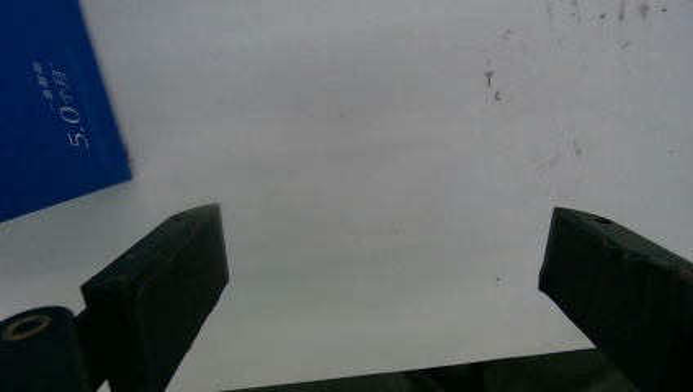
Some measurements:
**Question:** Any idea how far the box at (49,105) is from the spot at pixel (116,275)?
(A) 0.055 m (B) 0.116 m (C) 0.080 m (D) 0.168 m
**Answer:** (B)

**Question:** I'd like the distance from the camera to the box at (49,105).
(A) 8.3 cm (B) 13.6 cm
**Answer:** (B)

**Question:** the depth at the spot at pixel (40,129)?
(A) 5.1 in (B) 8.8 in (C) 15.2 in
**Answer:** (A)

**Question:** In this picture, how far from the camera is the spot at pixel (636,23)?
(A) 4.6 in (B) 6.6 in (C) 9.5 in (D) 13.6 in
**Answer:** (B)

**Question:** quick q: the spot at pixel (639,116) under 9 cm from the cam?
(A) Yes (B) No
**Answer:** (B)

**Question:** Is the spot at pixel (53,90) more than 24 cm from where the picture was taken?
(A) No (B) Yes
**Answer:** (A)

